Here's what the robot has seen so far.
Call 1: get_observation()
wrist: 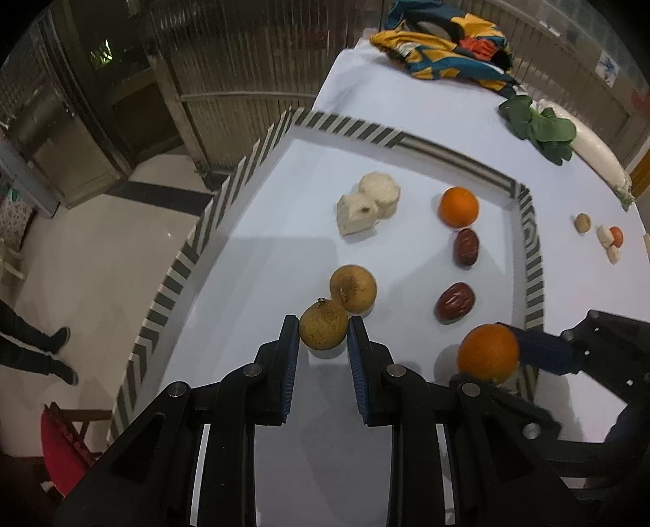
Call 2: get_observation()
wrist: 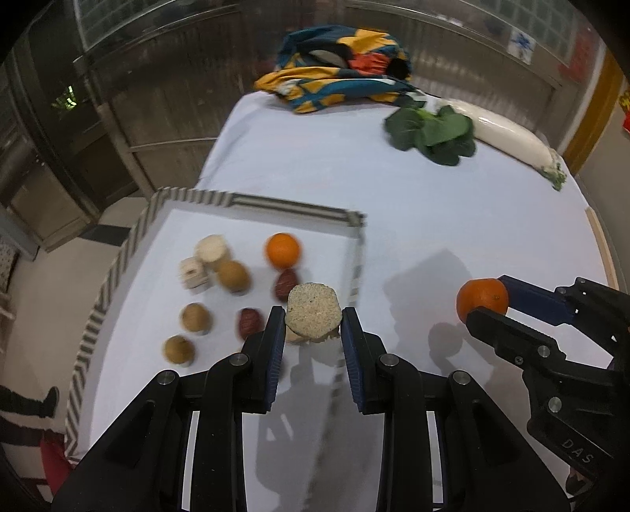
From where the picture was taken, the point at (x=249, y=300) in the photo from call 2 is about eight inches away.
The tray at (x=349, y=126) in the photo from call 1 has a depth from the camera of seven inches.
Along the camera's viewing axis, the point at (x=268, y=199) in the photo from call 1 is seven inches out.
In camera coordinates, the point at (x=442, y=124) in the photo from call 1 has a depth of nine inches.
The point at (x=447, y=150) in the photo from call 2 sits twelve inches from the camera.
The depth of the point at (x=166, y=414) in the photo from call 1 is two inches.
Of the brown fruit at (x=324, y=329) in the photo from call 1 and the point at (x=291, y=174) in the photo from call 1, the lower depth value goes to the brown fruit at (x=324, y=329) in the photo from call 1.
